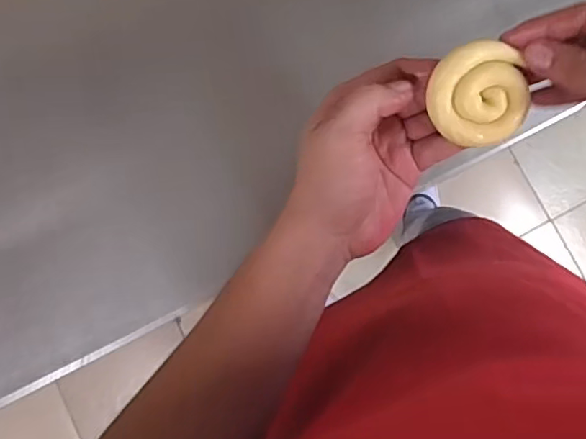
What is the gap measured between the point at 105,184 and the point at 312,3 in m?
0.328

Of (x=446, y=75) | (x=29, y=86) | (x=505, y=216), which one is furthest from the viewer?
(x=505, y=216)

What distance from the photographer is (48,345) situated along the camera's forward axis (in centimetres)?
56.7

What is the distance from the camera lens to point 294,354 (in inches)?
14.51

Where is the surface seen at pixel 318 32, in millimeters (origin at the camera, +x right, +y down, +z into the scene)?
(32, -234, 684)

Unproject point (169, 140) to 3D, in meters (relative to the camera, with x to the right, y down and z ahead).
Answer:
(-0.145, -0.097, 0.680)

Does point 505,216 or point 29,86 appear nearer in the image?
point 29,86

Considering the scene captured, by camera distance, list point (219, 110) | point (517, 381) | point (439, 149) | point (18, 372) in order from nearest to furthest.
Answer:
point (517, 381)
point (439, 149)
point (18, 372)
point (219, 110)

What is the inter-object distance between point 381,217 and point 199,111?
402 mm

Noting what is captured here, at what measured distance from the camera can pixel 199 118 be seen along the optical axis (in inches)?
27.61

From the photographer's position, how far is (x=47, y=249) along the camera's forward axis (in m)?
0.577

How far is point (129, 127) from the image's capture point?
2.186ft

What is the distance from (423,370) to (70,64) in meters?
0.527

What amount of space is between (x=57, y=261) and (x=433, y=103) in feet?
1.352

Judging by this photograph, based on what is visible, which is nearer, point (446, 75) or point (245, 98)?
point (446, 75)

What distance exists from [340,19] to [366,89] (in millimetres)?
390

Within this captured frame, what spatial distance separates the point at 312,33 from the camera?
68.6 centimetres

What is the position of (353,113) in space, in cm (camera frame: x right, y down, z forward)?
(3.4, -6.0, 31.3)

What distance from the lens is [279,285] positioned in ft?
1.158

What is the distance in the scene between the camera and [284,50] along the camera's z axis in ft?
2.285

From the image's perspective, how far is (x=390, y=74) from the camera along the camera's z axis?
0.338 m

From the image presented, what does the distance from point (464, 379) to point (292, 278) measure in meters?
0.115
